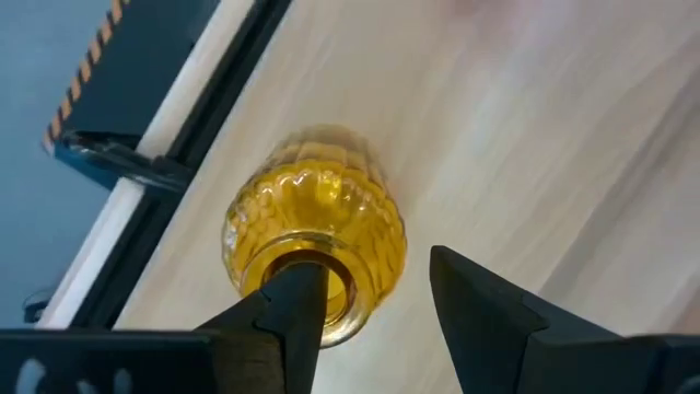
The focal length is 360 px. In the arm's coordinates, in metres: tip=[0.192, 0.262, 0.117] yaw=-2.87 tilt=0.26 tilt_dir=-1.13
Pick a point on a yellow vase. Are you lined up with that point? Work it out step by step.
Yellow vase: at (312, 212)
Going straight down, the gripper lands at: (384, 261)
Error right in the image ≈ -0.022 m
Error up in the image ≈ 0.015 m
Image right, in the arm's axes = (cos(yaw), sin(yaw)) = (cos(-2.87), sin(-2.87)) = (-0.963, -0.268)
Image up, in the arm's axes = (-sin(yaw), cos(yaw)) = (0.268, -0.963)
Move = error right × image right + error up × image up = -0.022 × (-0.963, -0.268) + 0.015 × (0.268, -0.963) = (0.025, -0.009) m
New position = tip + move = (0.192, 0.262) + (0.025, -0.009) = (0.217, 0.253) m
Length of the move = √(0.025² + (-0.009)²) = 0.027 m
Lined up (within 0.02 m)? 0.027 ≥ 0.02, so no
